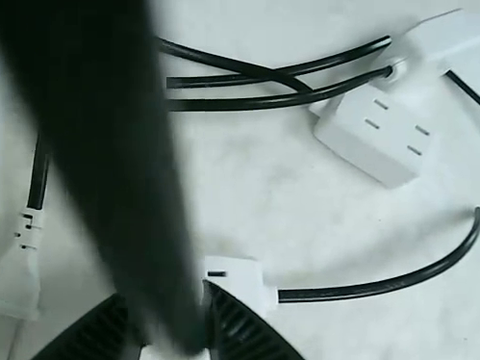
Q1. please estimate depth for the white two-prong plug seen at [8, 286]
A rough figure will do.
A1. It's 16 cm away.

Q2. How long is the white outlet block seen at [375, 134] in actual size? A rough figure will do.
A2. Estimated 5 cm.

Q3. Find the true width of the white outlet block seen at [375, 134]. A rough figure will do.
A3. Around 3 cm, I'd say.

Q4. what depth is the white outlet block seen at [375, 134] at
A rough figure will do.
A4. Roughly 19 cm from the viewpoint.

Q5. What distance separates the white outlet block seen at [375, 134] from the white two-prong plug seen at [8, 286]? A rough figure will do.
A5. It comes to 16 cm.

